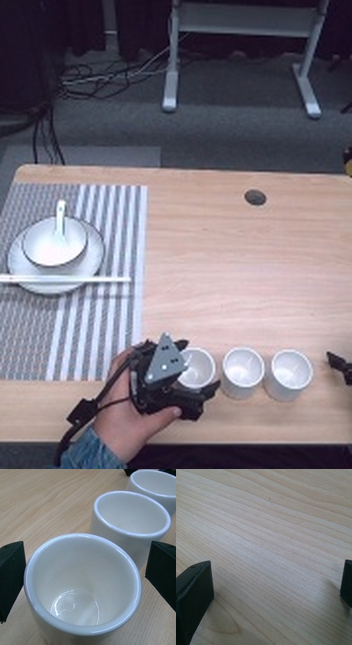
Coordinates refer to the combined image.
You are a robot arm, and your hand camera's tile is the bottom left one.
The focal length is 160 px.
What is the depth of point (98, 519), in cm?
12.3
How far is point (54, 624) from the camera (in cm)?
7.0
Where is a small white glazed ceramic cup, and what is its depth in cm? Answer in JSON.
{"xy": [83, 588], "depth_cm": 14.3}
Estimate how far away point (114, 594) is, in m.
0.115
